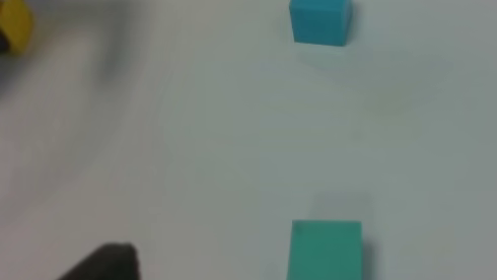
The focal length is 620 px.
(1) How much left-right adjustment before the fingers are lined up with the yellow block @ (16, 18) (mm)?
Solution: 213 to the left
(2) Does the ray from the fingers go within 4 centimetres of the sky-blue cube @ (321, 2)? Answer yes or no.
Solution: Yes
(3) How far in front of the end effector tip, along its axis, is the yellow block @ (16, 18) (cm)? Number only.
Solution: 34.4
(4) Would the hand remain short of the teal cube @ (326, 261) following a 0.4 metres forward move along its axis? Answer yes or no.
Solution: No
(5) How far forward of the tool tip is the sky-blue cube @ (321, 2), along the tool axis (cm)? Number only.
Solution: 32.5
